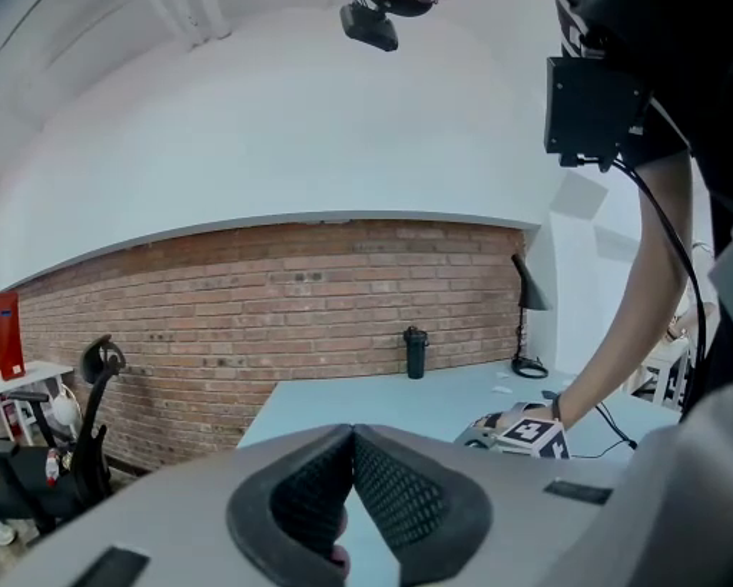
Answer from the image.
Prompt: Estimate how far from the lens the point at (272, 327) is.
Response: 838 millimeters

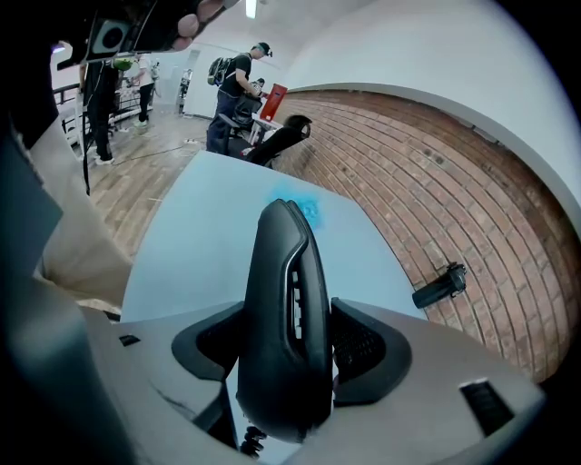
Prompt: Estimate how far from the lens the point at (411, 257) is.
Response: 457 millimeters

